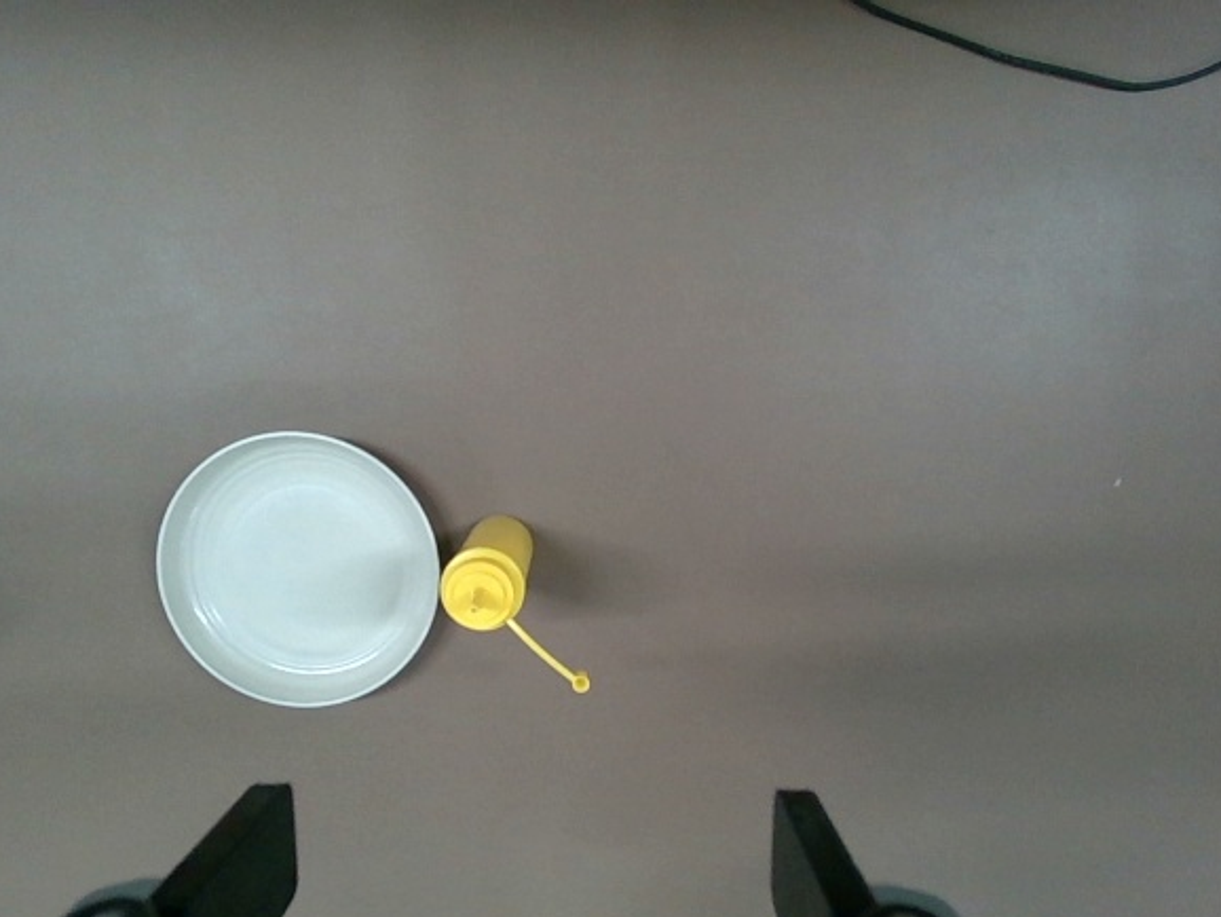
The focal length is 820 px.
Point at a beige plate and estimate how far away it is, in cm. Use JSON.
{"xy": [298, 567], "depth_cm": 59.3}
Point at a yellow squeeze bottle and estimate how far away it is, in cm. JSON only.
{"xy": [489, 577], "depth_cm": 44.8}
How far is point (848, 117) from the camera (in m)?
0.559
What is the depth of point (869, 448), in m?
0.592
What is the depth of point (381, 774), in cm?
62.3
